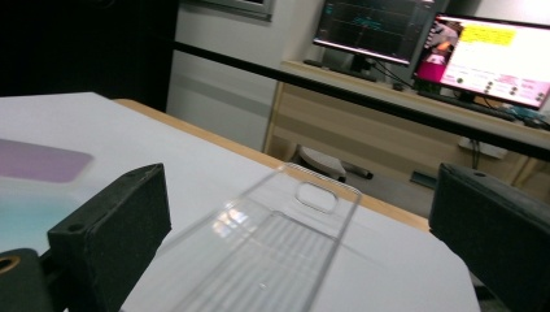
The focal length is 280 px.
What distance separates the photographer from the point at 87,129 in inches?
18.84

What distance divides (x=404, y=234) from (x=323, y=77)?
3.736 feet

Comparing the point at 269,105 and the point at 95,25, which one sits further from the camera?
the point at 269,105

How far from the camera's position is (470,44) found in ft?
4.69

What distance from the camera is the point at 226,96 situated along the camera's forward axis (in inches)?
65.14

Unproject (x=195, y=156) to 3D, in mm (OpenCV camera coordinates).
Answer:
(-135, 2, 480)

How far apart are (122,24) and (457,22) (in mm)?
1663

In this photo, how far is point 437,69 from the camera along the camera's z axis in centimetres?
152.4

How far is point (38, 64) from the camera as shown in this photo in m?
1.08

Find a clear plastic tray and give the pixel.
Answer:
[311, 195]

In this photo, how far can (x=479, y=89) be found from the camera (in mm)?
1442

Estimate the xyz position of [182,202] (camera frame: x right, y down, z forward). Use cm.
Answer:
(-11.5, 5.8, 35.0)

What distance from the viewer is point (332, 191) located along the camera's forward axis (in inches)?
18.74

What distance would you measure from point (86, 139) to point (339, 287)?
0.43 m

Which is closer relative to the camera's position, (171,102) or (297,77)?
(297,77)

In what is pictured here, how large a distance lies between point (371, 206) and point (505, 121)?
1.03m

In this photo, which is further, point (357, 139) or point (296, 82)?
point (357, 139)

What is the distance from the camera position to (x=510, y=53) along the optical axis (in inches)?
53.34
